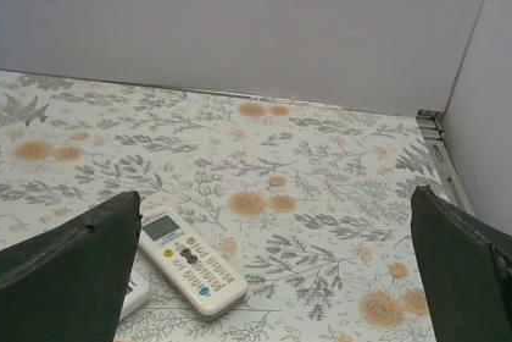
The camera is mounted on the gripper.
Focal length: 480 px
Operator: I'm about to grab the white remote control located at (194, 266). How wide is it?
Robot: Approximately 4.8 centimetres.
